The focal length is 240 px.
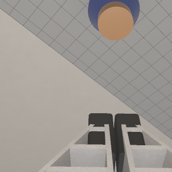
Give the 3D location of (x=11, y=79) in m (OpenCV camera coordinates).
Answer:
(-0.427, -0.037, 1.403)

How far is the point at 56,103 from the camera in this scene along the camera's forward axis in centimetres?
149.8

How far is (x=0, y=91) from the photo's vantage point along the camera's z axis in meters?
1.462

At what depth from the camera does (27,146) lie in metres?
1.751

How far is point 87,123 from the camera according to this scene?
1589 millimetres

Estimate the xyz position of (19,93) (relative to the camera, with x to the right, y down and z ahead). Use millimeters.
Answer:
(-395, 47, 1464)

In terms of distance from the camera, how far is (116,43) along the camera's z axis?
1.066 ft

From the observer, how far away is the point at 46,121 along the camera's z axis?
1.593 meters

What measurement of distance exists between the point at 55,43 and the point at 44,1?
5.7cm

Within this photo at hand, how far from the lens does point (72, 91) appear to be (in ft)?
4.723

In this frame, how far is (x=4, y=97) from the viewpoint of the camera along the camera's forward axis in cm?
148.5

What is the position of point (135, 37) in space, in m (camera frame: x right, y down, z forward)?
(0.066, -0.064, 0.319)

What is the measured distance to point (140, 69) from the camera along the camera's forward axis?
1.142 feet
